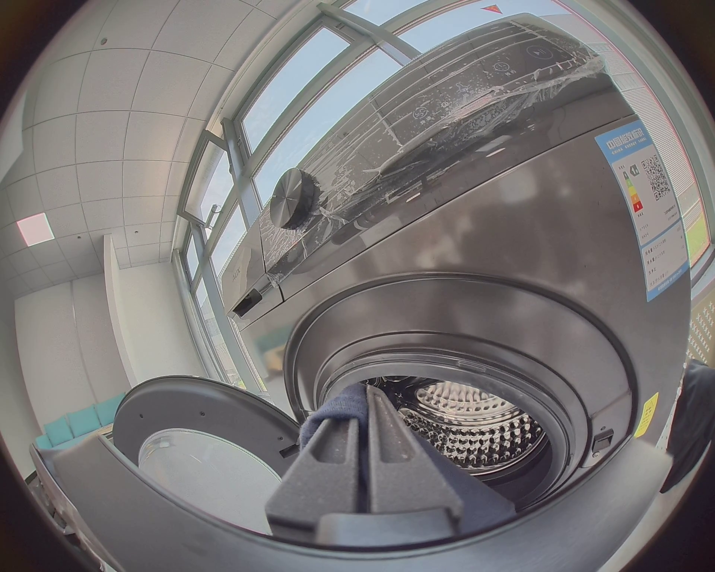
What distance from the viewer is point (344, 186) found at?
0.140 metres

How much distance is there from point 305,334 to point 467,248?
19.3cm

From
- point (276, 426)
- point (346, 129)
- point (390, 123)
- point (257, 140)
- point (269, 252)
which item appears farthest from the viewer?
point (257, 140)

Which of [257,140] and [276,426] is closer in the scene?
[276,426]

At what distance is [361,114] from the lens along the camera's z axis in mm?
128

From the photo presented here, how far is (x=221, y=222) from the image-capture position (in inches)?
72.25

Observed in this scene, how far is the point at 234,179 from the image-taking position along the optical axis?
139.9 centimetres

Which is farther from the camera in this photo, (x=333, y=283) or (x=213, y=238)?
(x=213, y=238)

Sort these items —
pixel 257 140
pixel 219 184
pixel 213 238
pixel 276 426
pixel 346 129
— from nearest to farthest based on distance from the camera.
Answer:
pixel 346 129
pixel 276 426
pixel 257 140
pixel 219 184
pixel 213 238

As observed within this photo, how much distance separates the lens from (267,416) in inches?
9.76

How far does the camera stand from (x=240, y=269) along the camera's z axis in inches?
10.57

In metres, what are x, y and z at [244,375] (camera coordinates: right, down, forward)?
(-1.390, 1.102, 2.038)

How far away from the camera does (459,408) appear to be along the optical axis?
436mm

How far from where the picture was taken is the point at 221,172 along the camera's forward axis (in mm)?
1675

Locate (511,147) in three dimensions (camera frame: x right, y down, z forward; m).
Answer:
(0.091, -0.082, 0.079)

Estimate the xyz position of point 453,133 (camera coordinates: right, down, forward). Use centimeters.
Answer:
(5.8, -9.3, 9.1)

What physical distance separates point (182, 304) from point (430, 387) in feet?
12.655

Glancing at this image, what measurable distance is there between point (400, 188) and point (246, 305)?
28.8cm

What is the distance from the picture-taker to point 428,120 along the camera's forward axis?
3.80 inches

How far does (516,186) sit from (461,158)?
37mm

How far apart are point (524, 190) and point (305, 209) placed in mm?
163

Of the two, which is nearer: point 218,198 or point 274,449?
point 274,449

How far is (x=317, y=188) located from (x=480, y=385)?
0.210m
